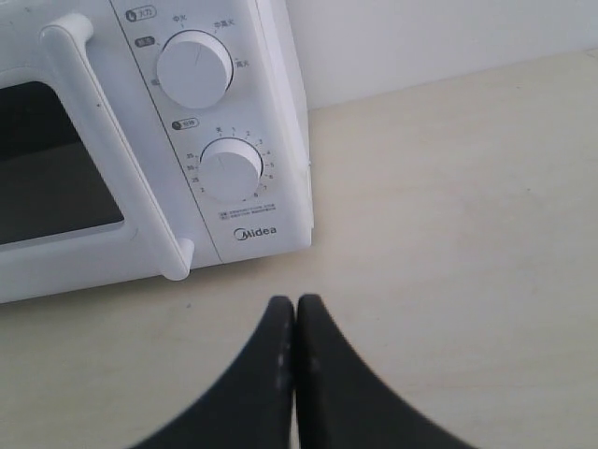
How far back from the lens is point (37, 361)? Tell me briefly. About 15.5 inches.
For the log: distance between point (150, 215) and point (404, 225)? Tell me briefly. Around 8.8 inches, point to point.
Please identify which of point (388, 76) and point (150, 215) is nearest the camera. Tell me briefly. Point (150, 215) is the nearer one.
Tell me the distance from the viewpoint to point (246, 79). Tell me briefly. 12.1 inches from the camera.
Which one's further back, point (190, 30) or point (404, 225)? Tell me briefly. Point (404, 225) is further.
Please give distance of point (246, 79) from point (388, 76). Tell me briefly. The distance is about 15.6 inches.
Give the depth of point (192, 319) relative to the camera. Tell me briefly. 15.4 inches or so.
How far off is point (192, 319) from point (190, 30)? Tell me briefly. Looks like 9.1 inches.
